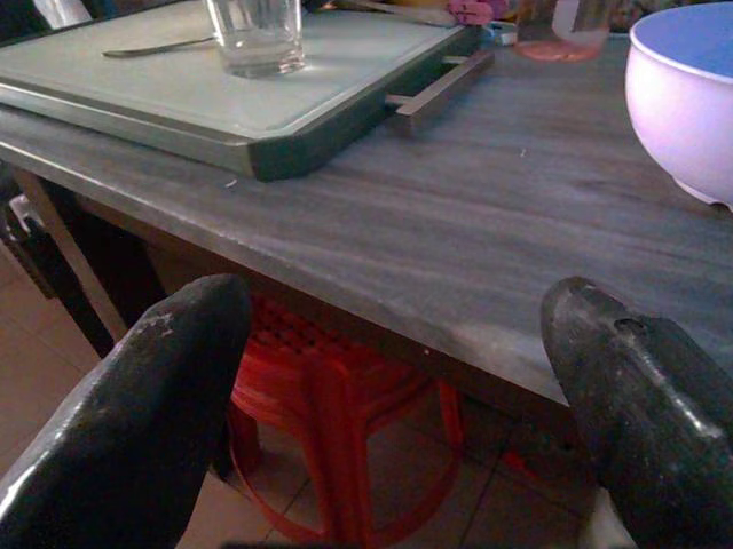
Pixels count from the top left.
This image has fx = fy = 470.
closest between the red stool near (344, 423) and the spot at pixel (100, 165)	spot at pixel (100, 165)
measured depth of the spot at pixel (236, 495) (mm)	826
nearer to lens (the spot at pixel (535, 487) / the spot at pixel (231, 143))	spot at pixel (231, 143)
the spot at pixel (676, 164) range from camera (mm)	195
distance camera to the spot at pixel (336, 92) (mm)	282
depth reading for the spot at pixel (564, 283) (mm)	96
